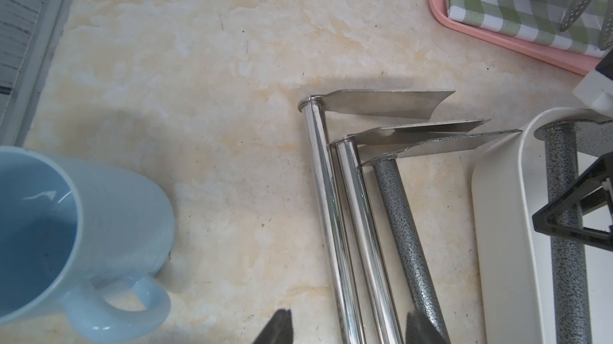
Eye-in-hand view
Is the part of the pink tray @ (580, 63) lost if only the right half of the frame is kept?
no
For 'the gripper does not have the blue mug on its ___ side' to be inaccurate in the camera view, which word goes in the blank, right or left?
left
